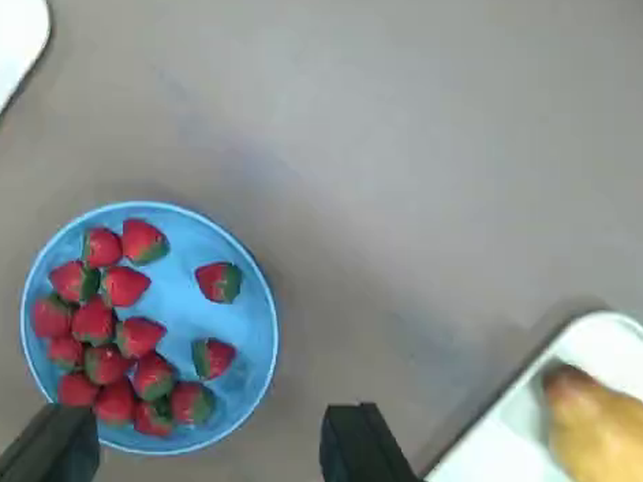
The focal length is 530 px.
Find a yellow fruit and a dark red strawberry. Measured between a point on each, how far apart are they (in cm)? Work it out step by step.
Yellow fruit: pixel (612, 443), depth ≈ 34.1 cm
Dark red strawberry: pixel (220, 279), depth ≈ 37.4 cm
Offset in the image plane ≈ 27.7 cm
Depth offset = 37.4 − 34.1 = 3.3 cm
Straight-line distance = √(offset in the image plane² + depth offset²) = √(27.7² + 3.3²) = 27.9 cm
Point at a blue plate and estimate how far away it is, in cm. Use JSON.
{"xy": [247, 322], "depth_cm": 40.6}
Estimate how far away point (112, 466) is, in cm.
44.4
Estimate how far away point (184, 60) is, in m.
0.385
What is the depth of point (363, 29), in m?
0.370
